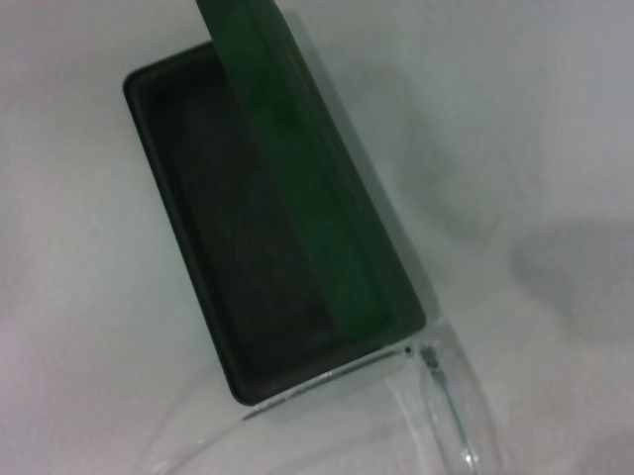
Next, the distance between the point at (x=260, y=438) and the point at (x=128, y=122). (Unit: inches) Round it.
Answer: 6 inches
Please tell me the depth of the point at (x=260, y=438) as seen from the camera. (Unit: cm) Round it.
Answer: 24 centimeters
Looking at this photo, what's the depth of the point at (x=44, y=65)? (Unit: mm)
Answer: 299 millimeters
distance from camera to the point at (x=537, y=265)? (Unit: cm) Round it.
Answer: 25 centimeters
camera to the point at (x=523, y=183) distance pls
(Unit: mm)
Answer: 265 millimeters
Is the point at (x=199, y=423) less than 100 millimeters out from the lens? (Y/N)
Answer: N
